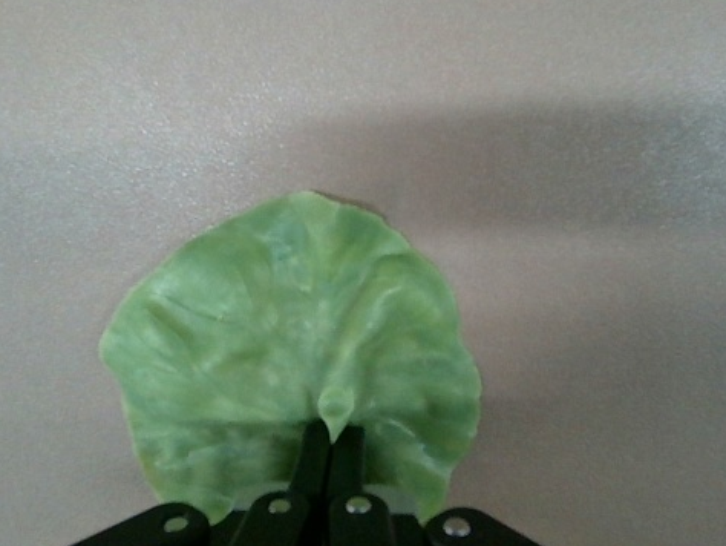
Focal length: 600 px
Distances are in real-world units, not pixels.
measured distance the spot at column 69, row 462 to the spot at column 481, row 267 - 13 cm
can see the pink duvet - NO
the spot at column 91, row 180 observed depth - 16 cm
